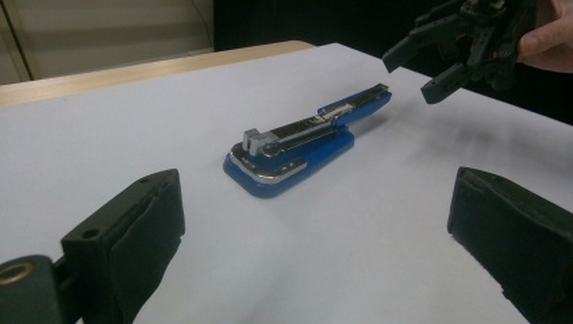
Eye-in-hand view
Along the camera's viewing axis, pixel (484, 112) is 43.9 cm out.
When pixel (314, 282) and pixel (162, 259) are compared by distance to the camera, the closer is pixel (162, 259).
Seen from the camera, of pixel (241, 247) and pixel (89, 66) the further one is pixel (89, 66).
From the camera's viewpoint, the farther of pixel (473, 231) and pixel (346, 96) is pixel (346, 96).
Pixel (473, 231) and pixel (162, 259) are 9.0 cm apart.
